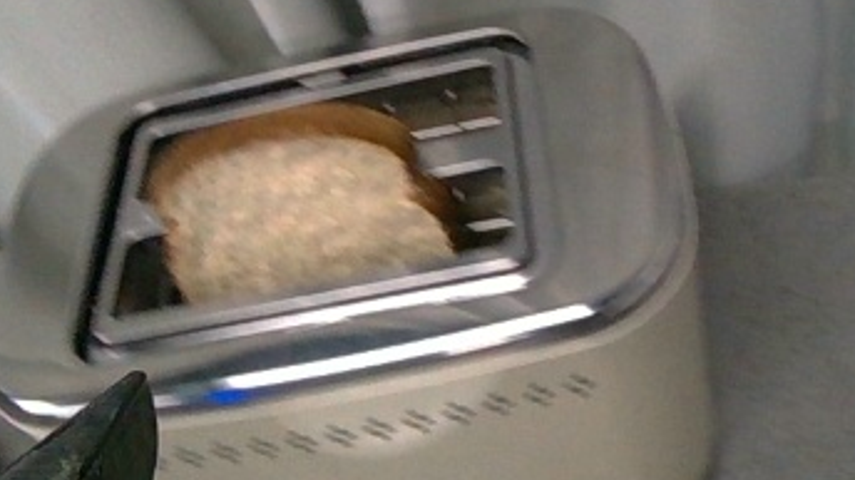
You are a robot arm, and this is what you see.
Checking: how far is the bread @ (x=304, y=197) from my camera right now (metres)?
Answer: about 0.327 m
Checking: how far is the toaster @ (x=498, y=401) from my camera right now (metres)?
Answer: about 0.317 m
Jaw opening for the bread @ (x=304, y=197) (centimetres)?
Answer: about 6.0 cm
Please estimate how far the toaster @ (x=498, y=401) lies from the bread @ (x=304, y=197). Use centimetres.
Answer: about 9.2 cm
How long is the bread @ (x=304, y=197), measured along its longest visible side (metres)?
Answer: about 0.092 m
